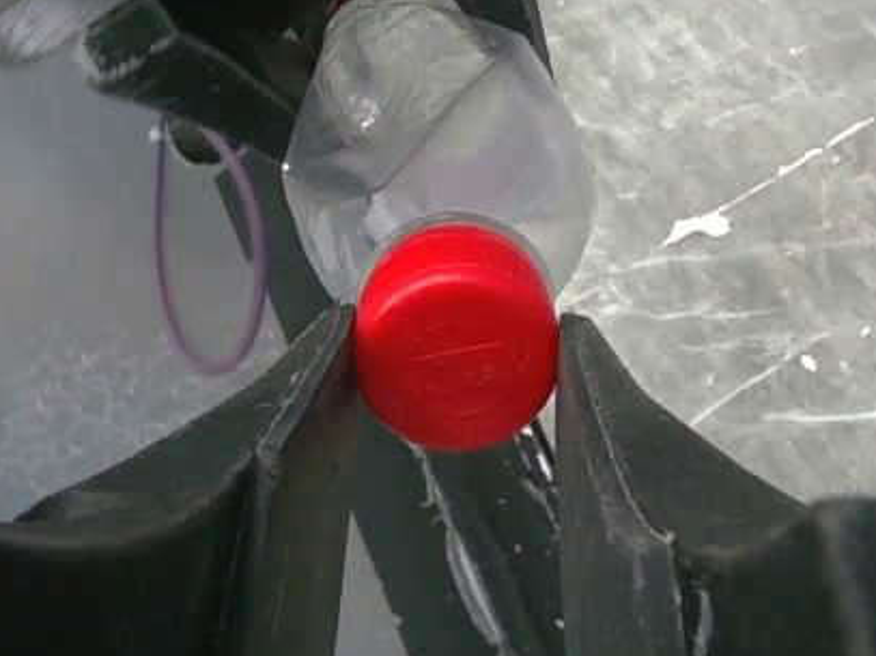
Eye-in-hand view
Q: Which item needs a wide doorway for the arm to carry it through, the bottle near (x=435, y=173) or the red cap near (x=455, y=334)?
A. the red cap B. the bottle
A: B.
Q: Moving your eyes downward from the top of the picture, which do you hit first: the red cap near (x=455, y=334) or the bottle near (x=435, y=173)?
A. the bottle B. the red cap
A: A.
